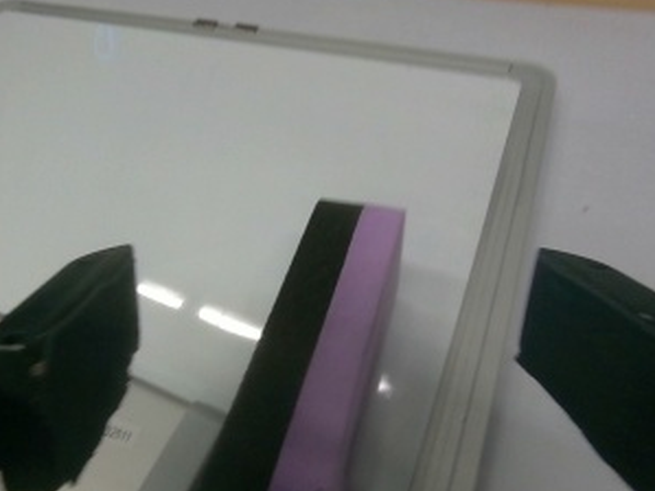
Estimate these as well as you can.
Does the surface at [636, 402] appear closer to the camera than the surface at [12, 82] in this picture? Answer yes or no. yes
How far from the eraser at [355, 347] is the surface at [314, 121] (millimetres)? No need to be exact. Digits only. 172
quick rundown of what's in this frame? A black and purple block that looks like an eraser sits between two dark gripper fingers, in front of a grey-framed whiteboard.
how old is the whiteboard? Can't tell from a photo.
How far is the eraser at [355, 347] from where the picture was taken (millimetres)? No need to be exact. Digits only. 123
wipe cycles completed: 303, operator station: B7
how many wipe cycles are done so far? 303 wipe cycles
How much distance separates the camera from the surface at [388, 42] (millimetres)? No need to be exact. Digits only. 329
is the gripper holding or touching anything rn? No, the fingers are open with visible gaps on both sides of the block between them.
